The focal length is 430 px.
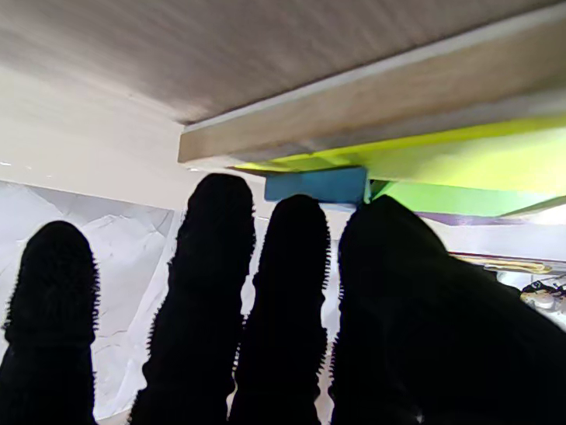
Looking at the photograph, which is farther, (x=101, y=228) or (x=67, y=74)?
(x=101, y=228)

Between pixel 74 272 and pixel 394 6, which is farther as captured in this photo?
pixel 74 272

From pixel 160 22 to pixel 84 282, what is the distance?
0.06 metres

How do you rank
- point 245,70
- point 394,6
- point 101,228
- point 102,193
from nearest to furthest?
point 394,6 < point 245,70 < point 102,193 < point 101,228

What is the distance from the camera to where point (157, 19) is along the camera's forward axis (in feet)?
0.23

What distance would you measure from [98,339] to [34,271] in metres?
0.46

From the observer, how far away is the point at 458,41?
63 mm

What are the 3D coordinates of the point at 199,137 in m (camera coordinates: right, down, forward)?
(-0.023, -0.021, 0.117)

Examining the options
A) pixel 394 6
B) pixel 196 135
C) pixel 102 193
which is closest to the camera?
pixel 394 6

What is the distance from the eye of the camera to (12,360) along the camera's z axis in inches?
3.35

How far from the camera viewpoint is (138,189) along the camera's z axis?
1.013 ft

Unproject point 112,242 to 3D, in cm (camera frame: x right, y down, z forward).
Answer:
(-21.0, 3.7, 50.4)

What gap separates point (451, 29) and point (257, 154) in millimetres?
49

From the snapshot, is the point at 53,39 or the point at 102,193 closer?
the point at 53,39

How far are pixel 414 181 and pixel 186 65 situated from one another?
0.06 metres

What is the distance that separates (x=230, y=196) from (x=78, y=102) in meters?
0.05

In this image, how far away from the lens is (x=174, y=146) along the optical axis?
0.17 meters

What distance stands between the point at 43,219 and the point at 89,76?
388mm

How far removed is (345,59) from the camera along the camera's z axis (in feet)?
0.25

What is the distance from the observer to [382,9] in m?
0.06

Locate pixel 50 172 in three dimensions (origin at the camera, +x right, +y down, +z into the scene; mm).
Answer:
(-148, -25, 260)

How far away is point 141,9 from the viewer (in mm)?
67

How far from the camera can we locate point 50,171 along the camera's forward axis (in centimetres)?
25.3
